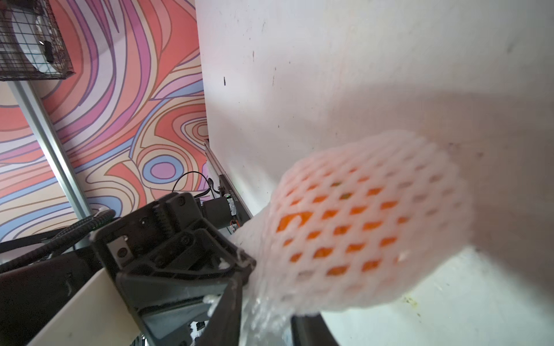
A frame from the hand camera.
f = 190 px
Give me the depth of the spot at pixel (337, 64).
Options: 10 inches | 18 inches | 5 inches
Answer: 5 inches
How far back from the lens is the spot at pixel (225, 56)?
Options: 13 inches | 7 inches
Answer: 13 inches
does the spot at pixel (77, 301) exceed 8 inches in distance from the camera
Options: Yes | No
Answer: No
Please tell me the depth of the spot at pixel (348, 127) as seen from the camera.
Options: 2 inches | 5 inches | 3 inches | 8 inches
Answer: 5 inches
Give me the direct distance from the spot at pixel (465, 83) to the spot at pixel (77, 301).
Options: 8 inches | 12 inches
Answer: 8 inches
